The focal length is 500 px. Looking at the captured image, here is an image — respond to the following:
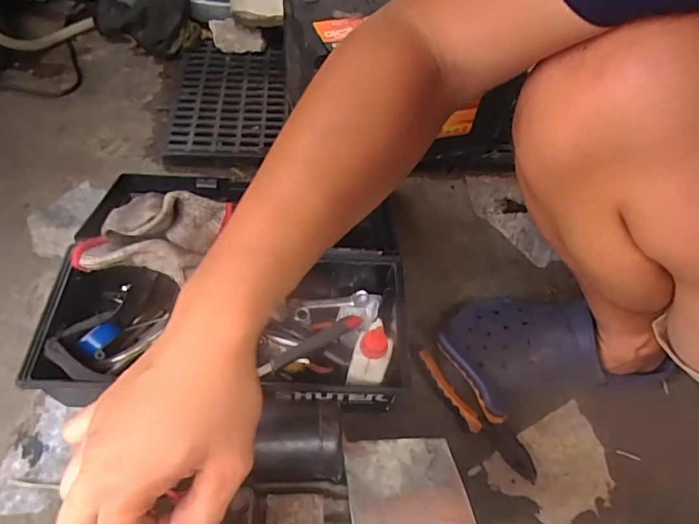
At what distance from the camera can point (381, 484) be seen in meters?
0.377

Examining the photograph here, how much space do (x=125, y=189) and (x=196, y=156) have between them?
116mm

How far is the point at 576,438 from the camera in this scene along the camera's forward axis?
1.877 feet

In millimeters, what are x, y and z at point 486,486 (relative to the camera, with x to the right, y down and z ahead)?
(146, 240, 532)

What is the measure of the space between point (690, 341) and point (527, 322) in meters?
0.199

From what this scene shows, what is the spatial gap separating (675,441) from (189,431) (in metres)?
0.571

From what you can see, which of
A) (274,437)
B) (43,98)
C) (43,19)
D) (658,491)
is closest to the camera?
(274,437)

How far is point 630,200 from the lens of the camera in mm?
290

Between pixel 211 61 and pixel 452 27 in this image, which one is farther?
pixel 211 61

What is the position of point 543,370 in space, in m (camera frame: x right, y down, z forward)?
(0.218, 0.121, 0.557)

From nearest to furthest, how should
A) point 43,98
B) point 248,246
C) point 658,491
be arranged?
point 248,246 → point 658,491 → point 43,98

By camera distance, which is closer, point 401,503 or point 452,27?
point 452,27

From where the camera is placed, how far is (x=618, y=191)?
290mm

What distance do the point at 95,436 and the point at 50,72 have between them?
835 millimetres

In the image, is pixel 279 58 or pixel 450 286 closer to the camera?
pixel 450 286

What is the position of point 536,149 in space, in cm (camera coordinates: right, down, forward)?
(11.7, -7.1, 31.1)

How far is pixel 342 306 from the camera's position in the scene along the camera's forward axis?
2.014 feet

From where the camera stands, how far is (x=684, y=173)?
0.265 meters

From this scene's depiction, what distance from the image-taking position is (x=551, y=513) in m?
0.522

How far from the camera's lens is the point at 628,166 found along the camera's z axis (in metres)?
0.274

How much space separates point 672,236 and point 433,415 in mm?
342

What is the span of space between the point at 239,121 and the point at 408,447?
591 mm

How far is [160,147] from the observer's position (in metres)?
0.785
